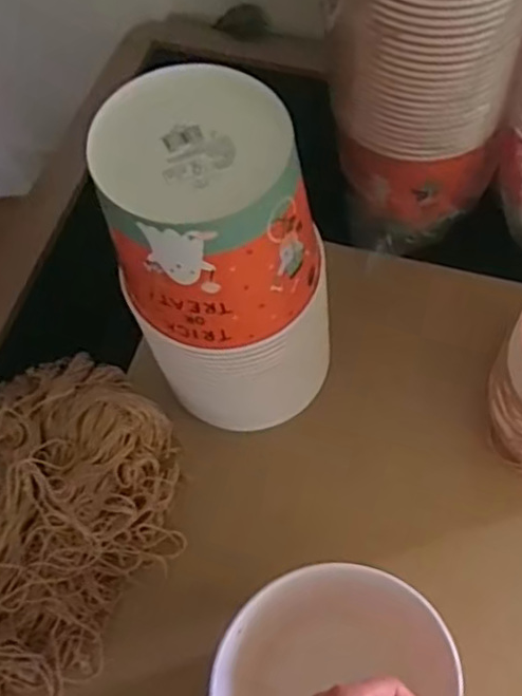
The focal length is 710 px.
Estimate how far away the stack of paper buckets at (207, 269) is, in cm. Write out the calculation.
Edge pixels: (168, 66), (269, 429)
Physical size ≈ 30.0 cm
Size in the image = sqrt((269 - 168)^2 + (429 - 66)^2) = 377 px
Distance from the camera = focal length * physical size / size in the image = 710 * 30.0 / 377 = 56.5 cm
